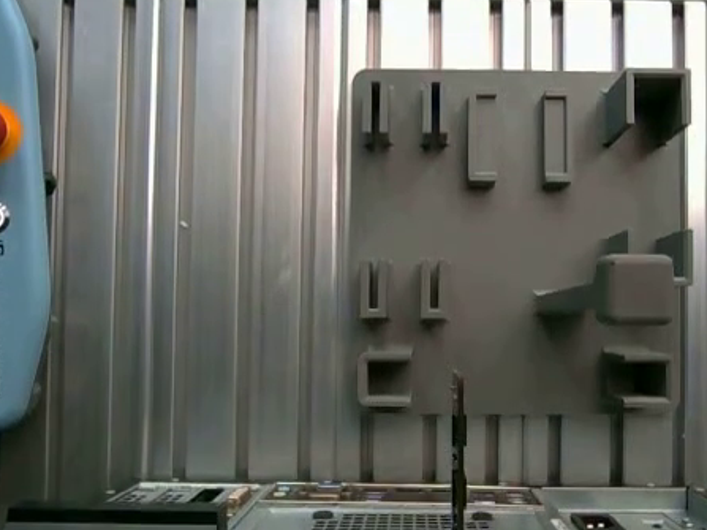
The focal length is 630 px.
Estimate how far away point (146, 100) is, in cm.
39.8
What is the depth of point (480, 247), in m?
0.39
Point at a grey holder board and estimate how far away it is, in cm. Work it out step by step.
Pixel: (494, 200)
Edges: (348, 241), (688, 246)
Apparent span = sqrt((688 - 348)^2 + (246 - 241)^2) = 340 px
True span: about 20.2 cm
Depth = focal length * true span / apparent span = 630 * 20.2 / 340 = 37.4 cm
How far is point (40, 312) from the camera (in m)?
0.36
